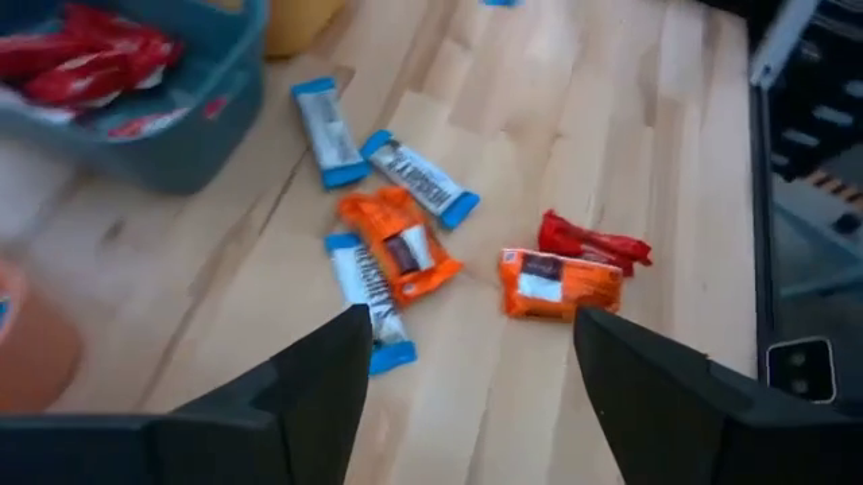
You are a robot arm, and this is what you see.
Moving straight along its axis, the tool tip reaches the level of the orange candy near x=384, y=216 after 19 centimeters.
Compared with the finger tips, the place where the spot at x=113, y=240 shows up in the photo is higher.
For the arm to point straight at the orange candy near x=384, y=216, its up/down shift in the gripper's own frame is 3 centimeters down.
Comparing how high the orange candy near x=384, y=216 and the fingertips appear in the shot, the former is higher.
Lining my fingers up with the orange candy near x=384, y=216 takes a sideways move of 4 centimeters to the left.
